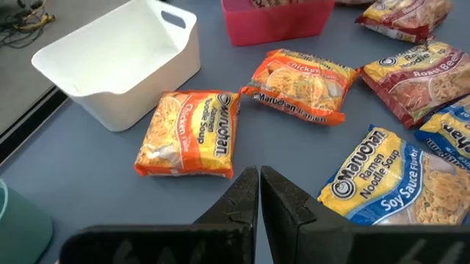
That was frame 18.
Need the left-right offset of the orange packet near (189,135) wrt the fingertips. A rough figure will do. 6 centimeters to the left
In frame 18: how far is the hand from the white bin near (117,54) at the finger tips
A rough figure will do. 37 centimeters
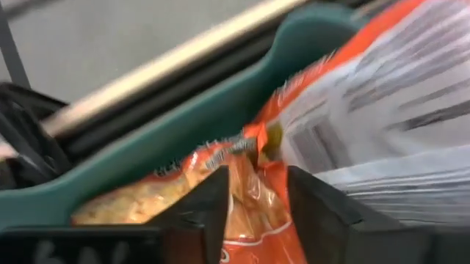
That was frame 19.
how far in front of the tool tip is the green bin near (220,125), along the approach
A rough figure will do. 4 centimeters
